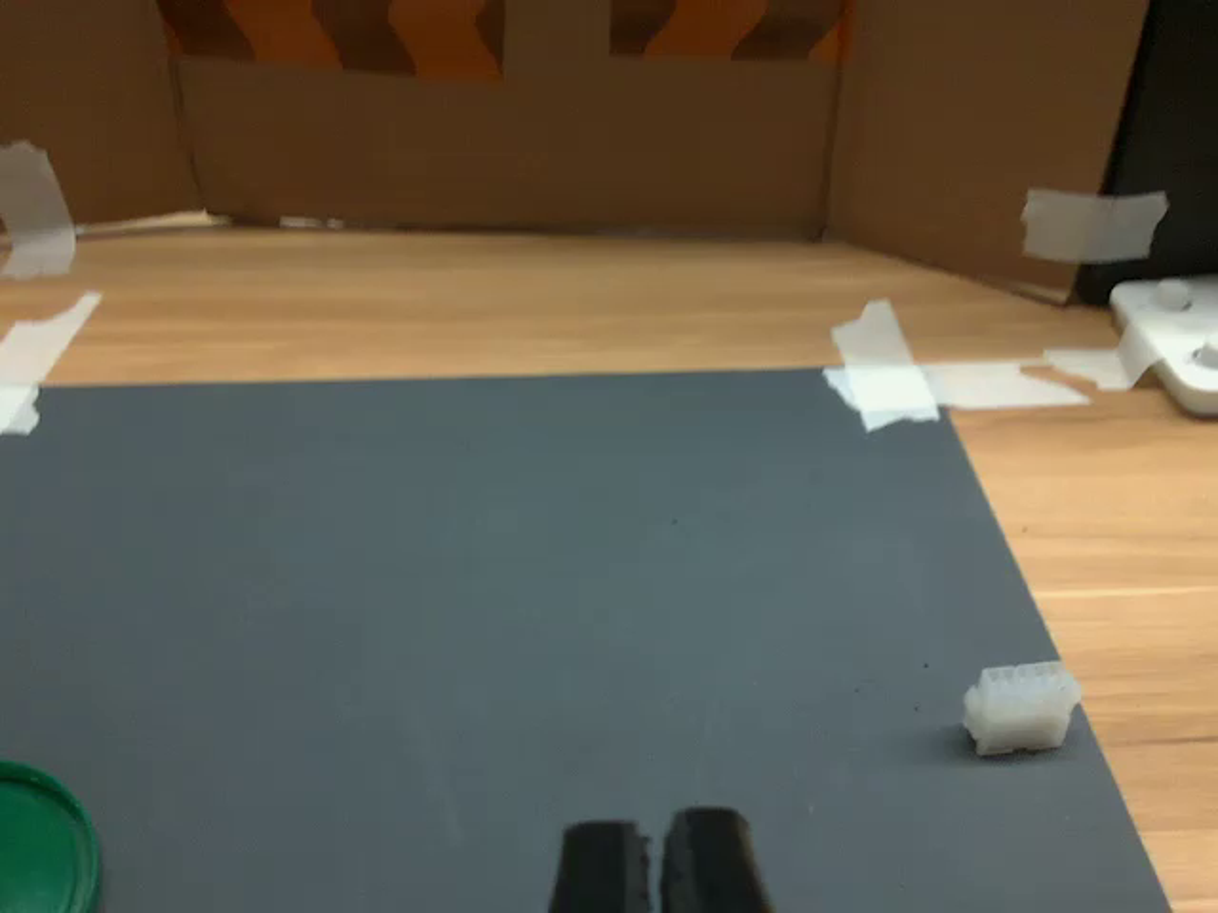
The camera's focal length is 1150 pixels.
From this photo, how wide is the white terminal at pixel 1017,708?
3.1 centimetres
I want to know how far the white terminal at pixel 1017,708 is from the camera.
31.7 centimetres
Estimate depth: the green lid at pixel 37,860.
29.8 centimetres
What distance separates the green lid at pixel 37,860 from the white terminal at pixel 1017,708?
26.0 centimetres
